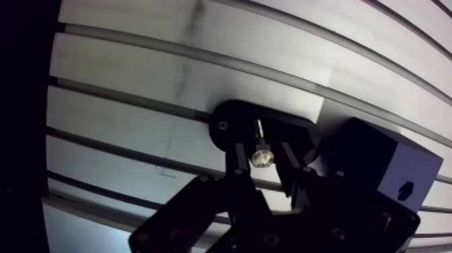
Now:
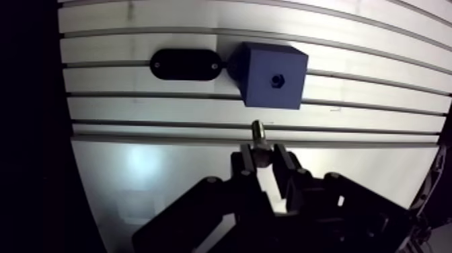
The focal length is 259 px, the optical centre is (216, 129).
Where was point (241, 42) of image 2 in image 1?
[351, 118]
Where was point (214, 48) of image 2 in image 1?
[315, 119]
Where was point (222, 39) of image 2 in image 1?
[327, 106]
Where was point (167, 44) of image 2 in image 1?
[244, 92]
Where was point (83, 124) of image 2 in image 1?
[64, 183]
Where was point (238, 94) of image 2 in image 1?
hidden
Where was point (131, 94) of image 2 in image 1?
[157, 160]
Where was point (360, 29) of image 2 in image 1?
out of view
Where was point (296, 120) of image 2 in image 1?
hidden
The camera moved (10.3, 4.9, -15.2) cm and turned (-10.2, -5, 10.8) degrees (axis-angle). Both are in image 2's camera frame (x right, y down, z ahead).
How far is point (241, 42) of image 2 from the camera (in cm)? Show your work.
In image 1: (351, 118)
Lens distortion: too large to triangulate
Estimated depth ~ 35.7 cm
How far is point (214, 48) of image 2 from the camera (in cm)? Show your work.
In image 1: (315, 119)
Lens distortion: too large to triangulate
Estimated depth ~ 36.1 cm
